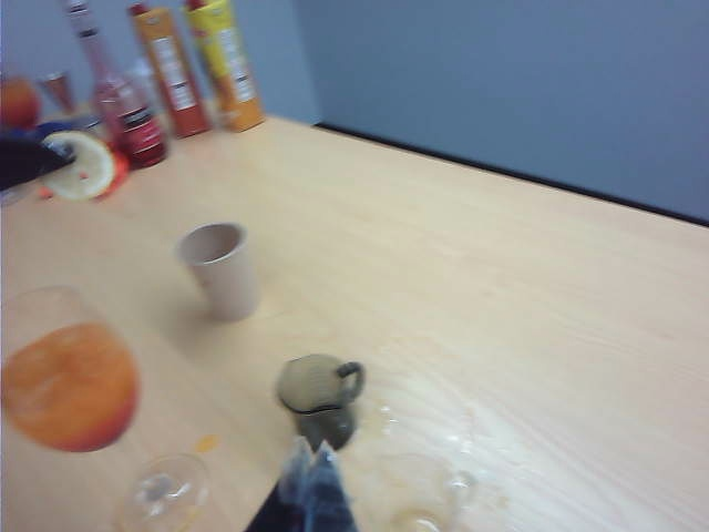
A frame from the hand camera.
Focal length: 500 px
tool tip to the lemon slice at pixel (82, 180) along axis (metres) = 0.259
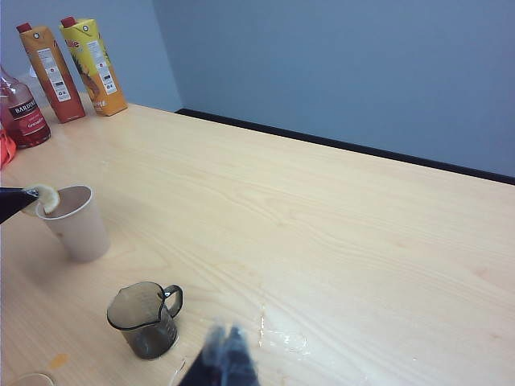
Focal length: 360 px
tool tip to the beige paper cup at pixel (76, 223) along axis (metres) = 0.320
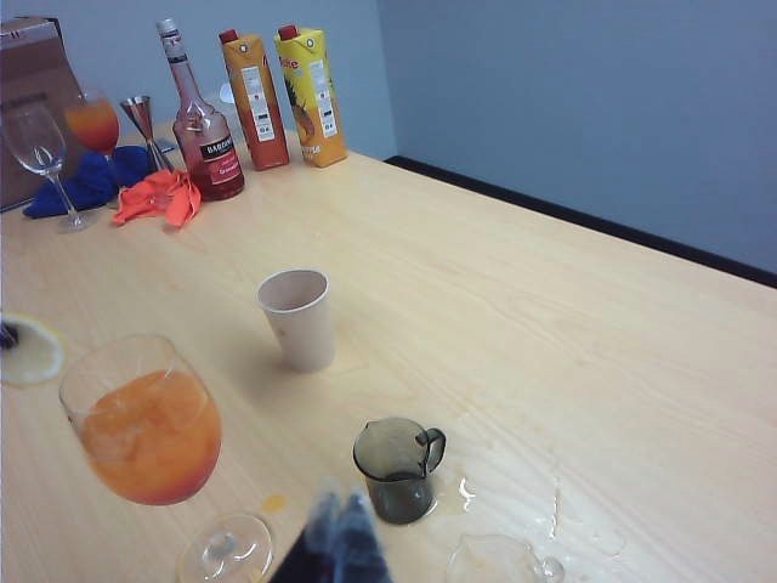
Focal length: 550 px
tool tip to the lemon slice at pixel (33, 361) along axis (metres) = 0.159
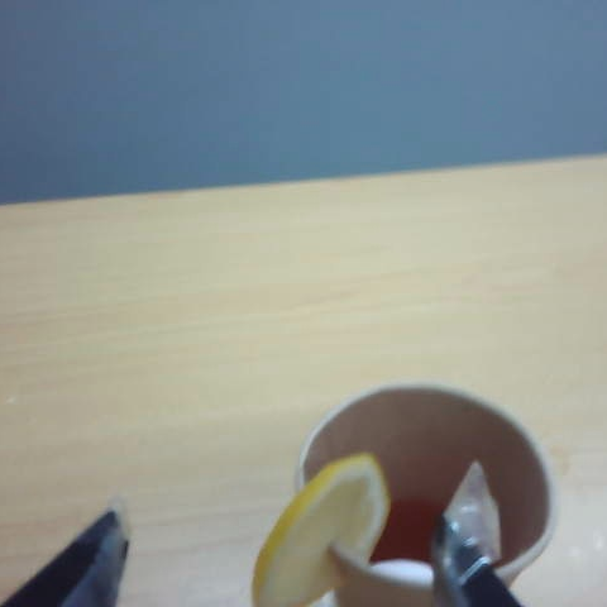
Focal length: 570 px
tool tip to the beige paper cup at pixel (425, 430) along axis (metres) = 0.093
